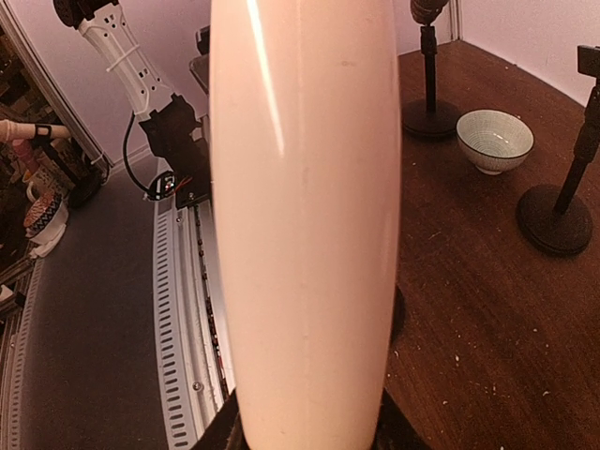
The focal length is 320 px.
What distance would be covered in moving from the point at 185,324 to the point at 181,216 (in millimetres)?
200

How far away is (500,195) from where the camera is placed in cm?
36.6

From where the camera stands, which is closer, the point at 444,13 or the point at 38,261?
the point at 38,261

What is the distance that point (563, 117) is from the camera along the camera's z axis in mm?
422

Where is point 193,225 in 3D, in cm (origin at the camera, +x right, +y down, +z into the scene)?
(-17.3, 0.4, 47.7)

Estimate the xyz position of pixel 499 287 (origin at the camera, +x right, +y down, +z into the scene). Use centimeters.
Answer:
(20.9, 6.9, 29.3)

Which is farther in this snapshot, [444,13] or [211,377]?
[444,13]

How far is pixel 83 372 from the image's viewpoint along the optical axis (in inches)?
13.61

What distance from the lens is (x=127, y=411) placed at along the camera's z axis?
30.0cm

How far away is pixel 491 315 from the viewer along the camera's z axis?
0.911 feet

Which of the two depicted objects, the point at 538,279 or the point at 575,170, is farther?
the point at 538,279

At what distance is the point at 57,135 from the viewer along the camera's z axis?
22.16 inches

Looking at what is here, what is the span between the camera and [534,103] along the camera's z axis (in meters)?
0.464

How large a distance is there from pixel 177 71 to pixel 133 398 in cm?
64.4

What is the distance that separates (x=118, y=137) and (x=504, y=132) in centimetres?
79.7

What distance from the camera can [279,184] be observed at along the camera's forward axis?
5.0 cm

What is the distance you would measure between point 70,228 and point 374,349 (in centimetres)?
76.2

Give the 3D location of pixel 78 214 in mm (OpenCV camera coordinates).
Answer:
(-529, -20, 614)

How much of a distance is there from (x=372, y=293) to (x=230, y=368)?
314mm

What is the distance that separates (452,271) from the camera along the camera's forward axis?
0.323 m

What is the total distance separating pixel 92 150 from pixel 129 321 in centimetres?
49.4

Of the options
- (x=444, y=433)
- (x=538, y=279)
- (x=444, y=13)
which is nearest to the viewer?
(x=444, y=433)

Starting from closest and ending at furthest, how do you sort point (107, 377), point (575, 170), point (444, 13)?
point (575, 170) → point (107, 377) → point (444, 13)
